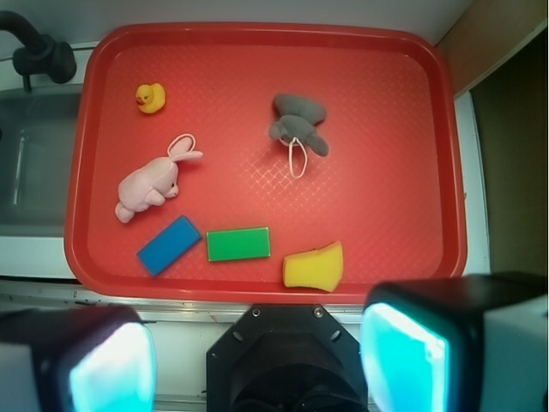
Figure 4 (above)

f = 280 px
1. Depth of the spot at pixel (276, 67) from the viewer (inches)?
The spot at pixel (276, 67) appears at a camera distance of 12.5 inches.
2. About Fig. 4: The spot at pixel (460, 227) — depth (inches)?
The camera is separated from the spot at pixel (460, 227) by 11.4 inches.
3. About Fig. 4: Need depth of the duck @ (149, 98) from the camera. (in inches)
From where the picture was taken, the duck @ (149, 98) is about 11.9 inches away.
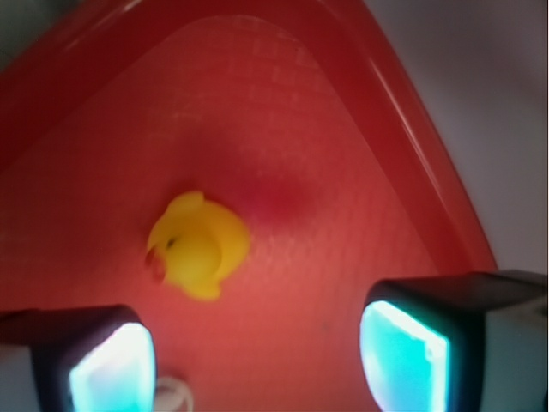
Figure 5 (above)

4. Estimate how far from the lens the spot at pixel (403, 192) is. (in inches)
Looking through the camera, the spot at pixel (403, 192) is about 5.0 inches away.
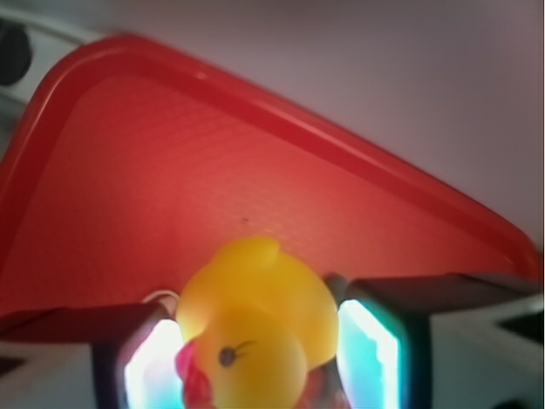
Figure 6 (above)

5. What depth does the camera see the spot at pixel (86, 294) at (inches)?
The range from the camera to the spot at pixel (86, 294) is 7.0 inches.
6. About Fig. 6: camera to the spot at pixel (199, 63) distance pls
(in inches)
Looking through the camera, the spot at pixel (199, 63) is about 7.0 inches away.
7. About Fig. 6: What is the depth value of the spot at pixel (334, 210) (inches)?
The spot at pixel (334, 210) has a depth from the camera of 8.2 inches.
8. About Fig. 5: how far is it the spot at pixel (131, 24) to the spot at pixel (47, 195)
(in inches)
From the spot at pixel (131, 24) to the spot at pixel (47, 195) it is 2.8 inches.
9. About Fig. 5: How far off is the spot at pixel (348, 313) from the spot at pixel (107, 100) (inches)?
The straight-line distance between the spot at pixel (107, 100) and the spot at pixel (348, 313) is 5.5 inches.
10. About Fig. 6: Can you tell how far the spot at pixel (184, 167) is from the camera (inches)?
The spot at pixel (184, 167) has a depth from the camera of 7.4 inches.
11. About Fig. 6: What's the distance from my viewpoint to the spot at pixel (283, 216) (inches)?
Measured from the camera, the spot at pixel (283, 216) is 7.9 inches away.
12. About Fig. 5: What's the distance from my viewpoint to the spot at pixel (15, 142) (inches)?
Relative to the camera, the spot at pixel (15, 142) sits at a depth of 3.8 inches.
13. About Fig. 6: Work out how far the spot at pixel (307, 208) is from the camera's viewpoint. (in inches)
The estimated depth of the spot at pixel (307, 208) from the camera is 8.0 inches.
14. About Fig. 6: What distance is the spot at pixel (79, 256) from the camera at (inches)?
The spot at pixel (79, 256) sits 7.0 inches from the camera.
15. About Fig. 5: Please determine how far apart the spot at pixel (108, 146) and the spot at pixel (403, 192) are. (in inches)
The estimated distance from the spot at pixel (403, 192) to the spot at pixel (108, 146) is 5.0 inches.
